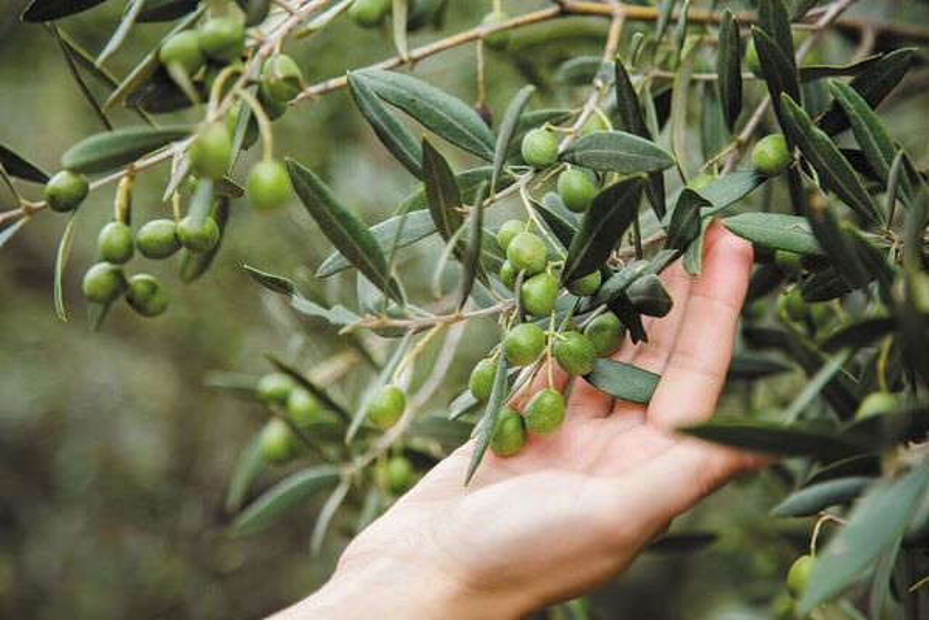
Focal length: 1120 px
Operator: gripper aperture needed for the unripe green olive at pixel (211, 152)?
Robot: 0.012 meters
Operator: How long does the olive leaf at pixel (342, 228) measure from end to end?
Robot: 0.058 meters
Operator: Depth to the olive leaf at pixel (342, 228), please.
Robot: 0.357 meters
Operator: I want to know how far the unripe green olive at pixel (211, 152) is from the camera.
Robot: 0.304 meters
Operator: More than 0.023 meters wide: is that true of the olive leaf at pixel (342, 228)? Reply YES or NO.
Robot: NO
